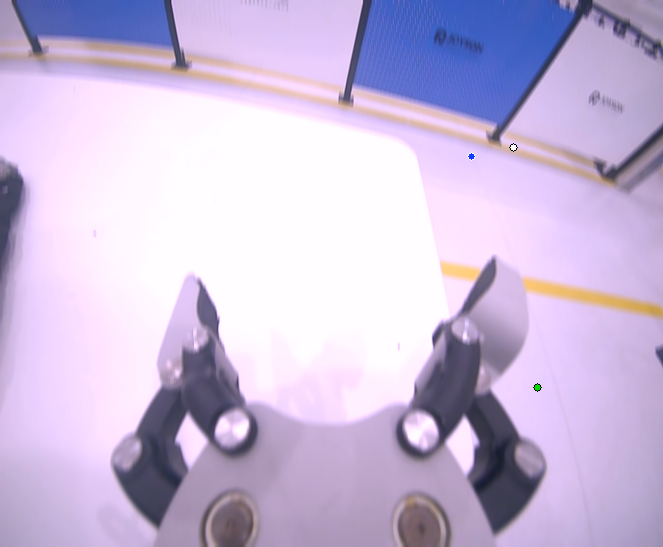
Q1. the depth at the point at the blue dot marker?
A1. Roughly 2.05 metres.

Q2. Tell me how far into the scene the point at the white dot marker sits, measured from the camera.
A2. About 2.29 metres from the camera.

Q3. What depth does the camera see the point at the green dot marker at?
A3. That's 1.02 metres.

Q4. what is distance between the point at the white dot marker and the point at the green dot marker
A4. Straight line: 2.25 metres.

